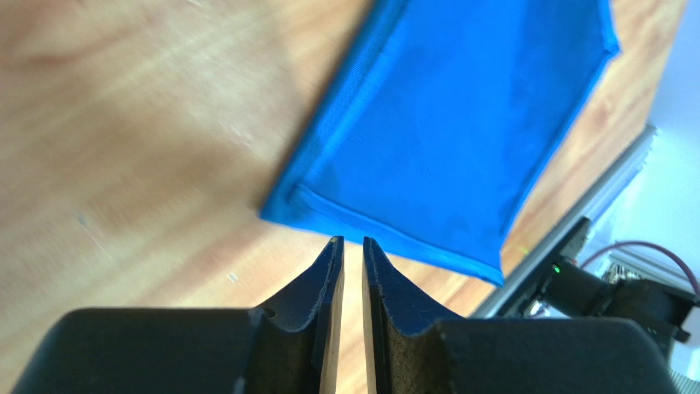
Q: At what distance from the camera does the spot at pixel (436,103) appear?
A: 200 millimeters
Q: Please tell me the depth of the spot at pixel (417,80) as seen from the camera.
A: 182 millimeters
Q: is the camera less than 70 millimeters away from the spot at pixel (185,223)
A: No
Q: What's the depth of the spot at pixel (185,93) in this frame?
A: 117 millimeters
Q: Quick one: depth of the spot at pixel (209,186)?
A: 136 millimeters
